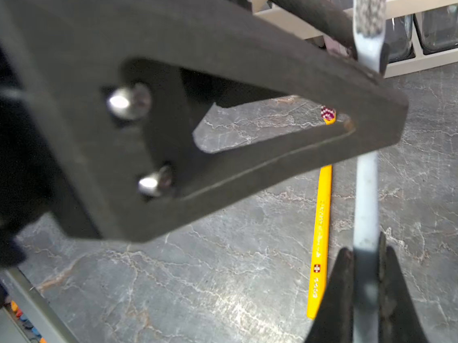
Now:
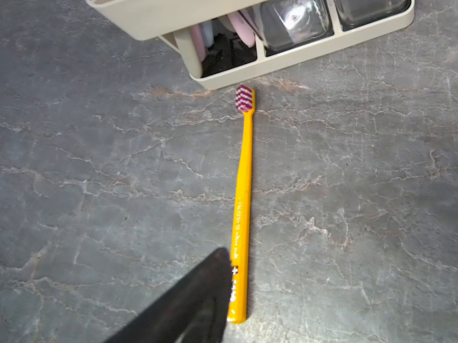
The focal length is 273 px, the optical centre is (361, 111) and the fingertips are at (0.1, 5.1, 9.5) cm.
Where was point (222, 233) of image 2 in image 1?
[302, 232]
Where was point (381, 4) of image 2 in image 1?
out of view
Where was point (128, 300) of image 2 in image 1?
[213, 283]
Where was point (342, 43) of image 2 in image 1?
[421, 66]
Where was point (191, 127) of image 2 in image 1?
[274, 129]
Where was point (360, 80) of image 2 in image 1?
[437, 102]
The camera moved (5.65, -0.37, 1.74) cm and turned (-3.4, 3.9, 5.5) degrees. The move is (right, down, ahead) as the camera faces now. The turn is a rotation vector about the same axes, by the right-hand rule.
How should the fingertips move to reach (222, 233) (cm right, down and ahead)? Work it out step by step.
Same point in image 1: (302, 232)
Lens distortion: small
Corrected for the turn = (302, 232) rotated by (3.4, -3.9, -5.5) degrees = (295, 221)
Parallax in x = 295 - 222 = 73 px
Pixels from centre = 295 - 361 = -66 px
Depth = (focal length · move right - pixels from centre · move ahead) / parallax = (273 · 5.65 - (-66) · 1.74) / 73 = (1542.45 - (-114.84)) / 73 = 1657.29 / 73 = 22.7 cm
Right of the camera ≈ -11.6 cm
Down from the camera ≈ 9.5 cm
Offset = (right, down, depth) - fingertips = (-11.6, 9.5, 22.7) - (0.1, 5.1, 9.5) = (-11.7, 4.4, 13.2) cm
Would the fingertips close on that exact spot? no
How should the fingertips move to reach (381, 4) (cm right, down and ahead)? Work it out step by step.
Same point in image 1: out of view, so can't triangulate
Depth ≈ 25.7 cm
Right of the camera ≈ 1.9 cm
Down from the camera ≈ -9.4 cm
Offset = (right, down, depth) - fingertips = (1.9, -9.4, 25.7) - (0.1, 5.1, 9.5) = (1.8, -14.5, 16.2) cm
Would the fingertips close on that exact spot? no
